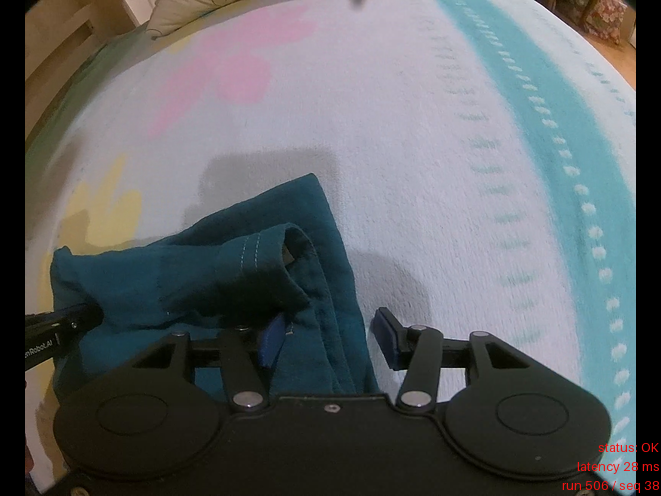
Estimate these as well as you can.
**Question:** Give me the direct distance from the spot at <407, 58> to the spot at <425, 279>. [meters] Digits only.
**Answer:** 0.197

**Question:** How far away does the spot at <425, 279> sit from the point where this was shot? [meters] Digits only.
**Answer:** 0.146

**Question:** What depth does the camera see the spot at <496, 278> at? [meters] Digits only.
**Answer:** 0.137

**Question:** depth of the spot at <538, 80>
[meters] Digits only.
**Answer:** 0.171

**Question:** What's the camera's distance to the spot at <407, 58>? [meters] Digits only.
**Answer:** 0.204

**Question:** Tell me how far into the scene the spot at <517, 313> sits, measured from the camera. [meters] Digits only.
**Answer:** 0.129

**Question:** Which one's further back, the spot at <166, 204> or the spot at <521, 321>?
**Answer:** spot at <166, 204>

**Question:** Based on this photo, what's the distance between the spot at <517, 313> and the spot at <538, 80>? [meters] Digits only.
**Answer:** 0.210

